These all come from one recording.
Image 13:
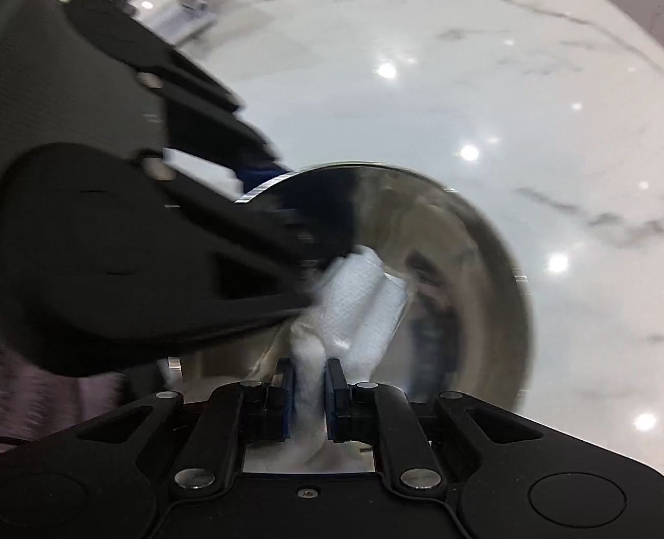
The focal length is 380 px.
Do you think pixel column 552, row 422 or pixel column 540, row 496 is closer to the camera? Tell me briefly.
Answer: Pixel column 540, row 496 is closer to the camera.
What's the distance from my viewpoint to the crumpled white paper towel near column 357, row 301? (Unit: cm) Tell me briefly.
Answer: Its depth is about 14.7 centimetres.
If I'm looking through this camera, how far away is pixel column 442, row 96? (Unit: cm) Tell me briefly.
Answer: 16.8 centimetres from the camera.
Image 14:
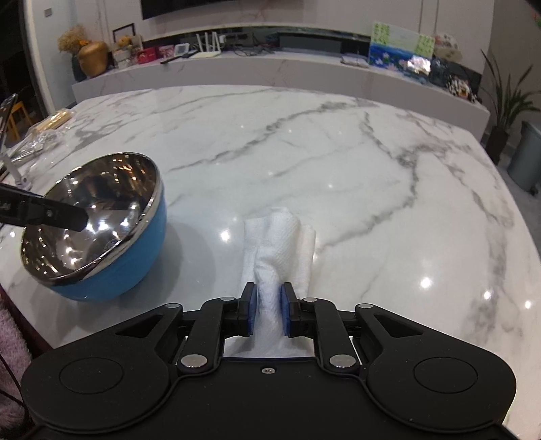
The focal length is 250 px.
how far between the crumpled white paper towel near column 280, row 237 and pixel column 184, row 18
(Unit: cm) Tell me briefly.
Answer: It comes to 190.4 centimetres.
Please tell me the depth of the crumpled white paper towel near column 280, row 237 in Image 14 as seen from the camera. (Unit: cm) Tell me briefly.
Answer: Its depth is about 14.1 centimetres.
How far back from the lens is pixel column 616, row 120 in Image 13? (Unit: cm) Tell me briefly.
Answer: Maybe 16.1 centimetres.
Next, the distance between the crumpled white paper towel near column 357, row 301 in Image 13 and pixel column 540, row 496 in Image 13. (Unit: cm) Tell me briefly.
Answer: About 10.7 centimetres, straight-line.
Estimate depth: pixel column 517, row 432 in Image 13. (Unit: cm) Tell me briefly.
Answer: Around 7.0 centimetres.
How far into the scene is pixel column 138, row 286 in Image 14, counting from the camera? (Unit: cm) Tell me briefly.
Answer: Pixel column 138, row 286 in Image 14 sits about 17.3 centimetres away.
